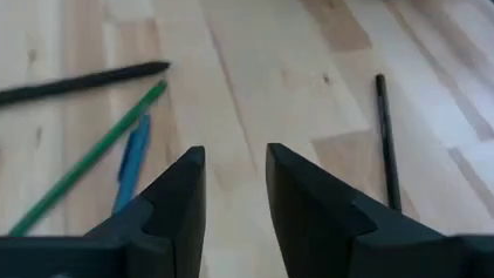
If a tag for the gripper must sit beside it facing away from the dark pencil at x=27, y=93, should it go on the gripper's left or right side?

Right.

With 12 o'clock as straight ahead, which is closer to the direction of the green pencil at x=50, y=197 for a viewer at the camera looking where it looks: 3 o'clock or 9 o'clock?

9 o'clock.

